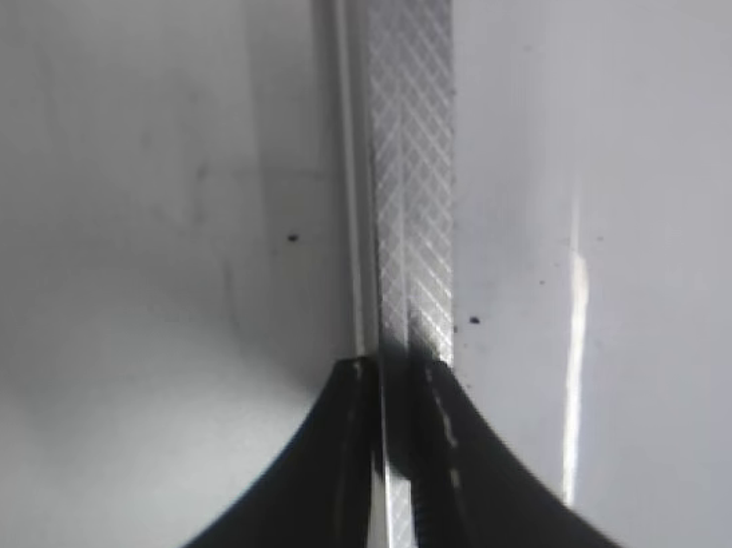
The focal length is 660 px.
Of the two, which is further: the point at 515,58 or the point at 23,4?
the point at 515,58

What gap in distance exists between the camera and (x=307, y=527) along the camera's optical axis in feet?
0.236

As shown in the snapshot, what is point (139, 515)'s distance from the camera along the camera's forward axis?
0.124 meters

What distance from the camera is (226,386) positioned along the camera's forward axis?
12.3 cm

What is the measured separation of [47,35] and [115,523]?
0.278 ft

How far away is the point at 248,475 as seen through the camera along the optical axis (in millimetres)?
128

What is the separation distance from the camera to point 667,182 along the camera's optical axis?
0.133 m

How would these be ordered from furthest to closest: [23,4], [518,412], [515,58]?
1. [518,412]
2. [515,58]
3. [23,4]

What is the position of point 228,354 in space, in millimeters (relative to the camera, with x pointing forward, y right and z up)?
(121, -25, -15)

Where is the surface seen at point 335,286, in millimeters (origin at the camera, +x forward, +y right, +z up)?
(122, -6, -2)

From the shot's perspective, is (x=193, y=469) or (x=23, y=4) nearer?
(x=23, y=4)

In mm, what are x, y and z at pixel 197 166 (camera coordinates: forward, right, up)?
(107, -28, 18)

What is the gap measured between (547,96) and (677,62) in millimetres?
29

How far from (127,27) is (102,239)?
0.110 ft

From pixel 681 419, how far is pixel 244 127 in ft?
0.393

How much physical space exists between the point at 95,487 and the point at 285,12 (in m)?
0.089

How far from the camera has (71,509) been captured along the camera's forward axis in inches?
4.72

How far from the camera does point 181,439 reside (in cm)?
12.3

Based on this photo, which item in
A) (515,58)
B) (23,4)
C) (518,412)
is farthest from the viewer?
(518,412)

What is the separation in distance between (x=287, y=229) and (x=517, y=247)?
0.045 metres

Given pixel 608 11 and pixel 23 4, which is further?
pixel 608 11

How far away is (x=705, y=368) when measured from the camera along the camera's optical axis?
152 mm

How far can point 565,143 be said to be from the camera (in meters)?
0.124
